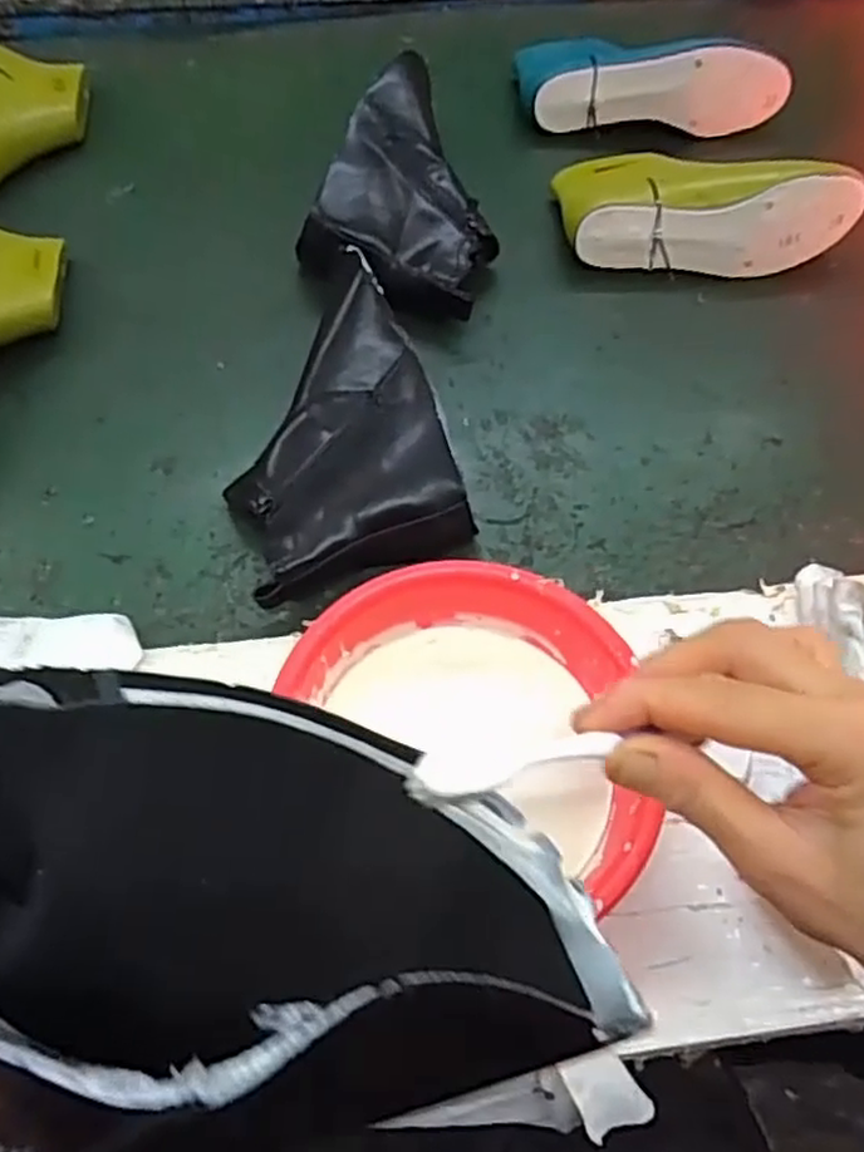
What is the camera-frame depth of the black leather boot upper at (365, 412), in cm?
56.8
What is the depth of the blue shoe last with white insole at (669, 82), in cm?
79.7
